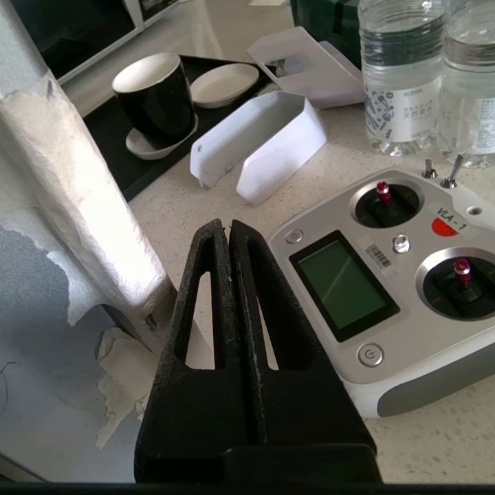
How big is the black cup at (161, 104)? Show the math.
Physical size: about 11.9 cm
Edge pixels: (139, 60), (180, 140)
Size in pixels = sqrt((180 - 139)^2 + (140 - 60)^2) = 90 px
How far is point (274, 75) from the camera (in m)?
0.514
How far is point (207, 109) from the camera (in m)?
0.632
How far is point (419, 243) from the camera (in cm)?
30.4
